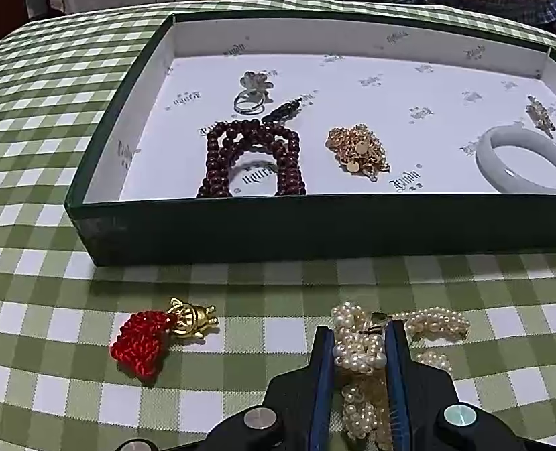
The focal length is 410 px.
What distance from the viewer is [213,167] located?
0.605ft

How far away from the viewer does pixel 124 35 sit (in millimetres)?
344

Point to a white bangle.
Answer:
(530, 160)

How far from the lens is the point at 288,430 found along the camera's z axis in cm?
7.9

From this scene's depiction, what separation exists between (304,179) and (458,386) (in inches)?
4.57

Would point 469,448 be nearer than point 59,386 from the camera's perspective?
Yes

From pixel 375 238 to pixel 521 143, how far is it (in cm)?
14.4

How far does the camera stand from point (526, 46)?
29.2 cm

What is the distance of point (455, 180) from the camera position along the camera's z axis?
7.83 inches

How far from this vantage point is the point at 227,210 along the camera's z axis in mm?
139

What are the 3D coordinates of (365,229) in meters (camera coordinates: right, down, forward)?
(0.032, 0.001, 0.151)

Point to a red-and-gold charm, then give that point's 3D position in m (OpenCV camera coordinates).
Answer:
(161, 334), at (-0.040, 0.036, 0.132)

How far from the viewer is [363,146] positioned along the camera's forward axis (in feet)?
0.68

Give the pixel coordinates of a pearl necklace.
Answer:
(376,358)

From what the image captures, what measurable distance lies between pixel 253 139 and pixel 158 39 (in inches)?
4.64

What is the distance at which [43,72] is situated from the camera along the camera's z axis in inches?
11.78

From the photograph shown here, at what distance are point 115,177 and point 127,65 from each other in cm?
15.9

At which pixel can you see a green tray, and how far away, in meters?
(383,227), 0.150 meters

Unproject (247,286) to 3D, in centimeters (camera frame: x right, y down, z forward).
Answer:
(-1.2, 2.3, 15.6)

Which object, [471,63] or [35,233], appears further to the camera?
[471,63]

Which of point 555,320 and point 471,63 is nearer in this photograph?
point 555,320
